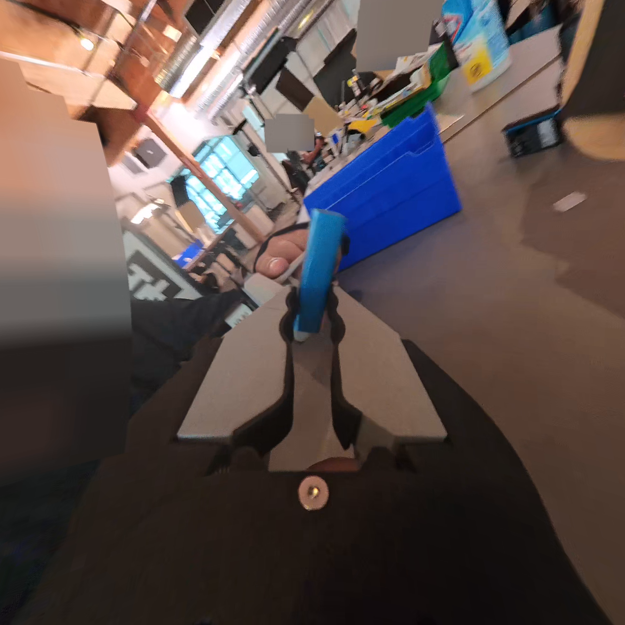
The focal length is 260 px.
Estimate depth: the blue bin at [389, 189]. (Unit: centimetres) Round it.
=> 33 cm
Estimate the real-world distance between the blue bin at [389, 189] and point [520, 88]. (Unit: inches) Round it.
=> 16 in
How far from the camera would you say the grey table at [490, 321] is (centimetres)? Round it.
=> 21 cm
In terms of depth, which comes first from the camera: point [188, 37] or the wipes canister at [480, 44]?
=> The wipes canister at [480, 44]
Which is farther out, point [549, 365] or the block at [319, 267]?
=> Point [549, 365]
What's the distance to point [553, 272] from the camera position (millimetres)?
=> 200 mm
